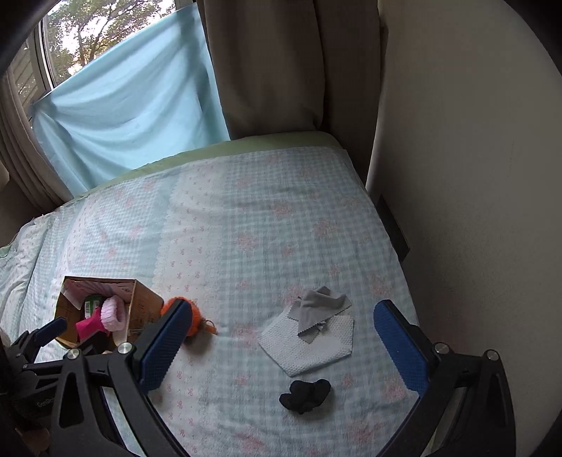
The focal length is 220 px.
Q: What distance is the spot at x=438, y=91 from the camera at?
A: About 11.6 inches from the camera.
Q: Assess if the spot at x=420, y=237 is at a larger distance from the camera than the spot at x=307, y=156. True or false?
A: false
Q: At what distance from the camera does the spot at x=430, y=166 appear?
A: Estimated at 16.3 inches.
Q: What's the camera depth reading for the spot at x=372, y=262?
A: Roughly 15.2 inches from the viewpoint.
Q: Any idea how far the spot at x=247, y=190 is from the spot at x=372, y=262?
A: I'd say 14.0 inches.
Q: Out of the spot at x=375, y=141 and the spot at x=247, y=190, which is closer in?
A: The closer one is the spot at x=247, y=190.
